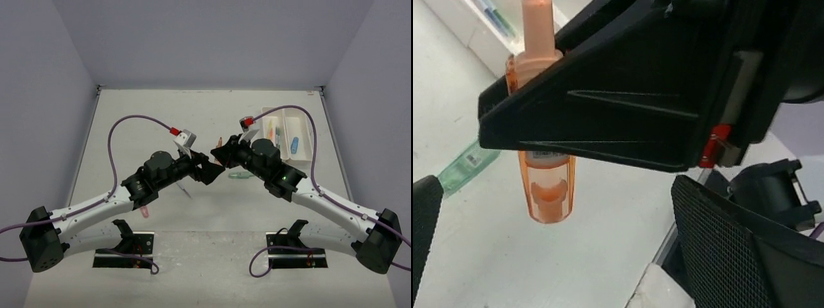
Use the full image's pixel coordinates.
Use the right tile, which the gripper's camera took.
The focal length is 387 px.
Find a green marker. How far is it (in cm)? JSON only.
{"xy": [464, 170], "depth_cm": 38.7}
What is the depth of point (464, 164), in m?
0.39
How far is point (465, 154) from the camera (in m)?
0.40
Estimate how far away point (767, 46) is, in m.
0.13
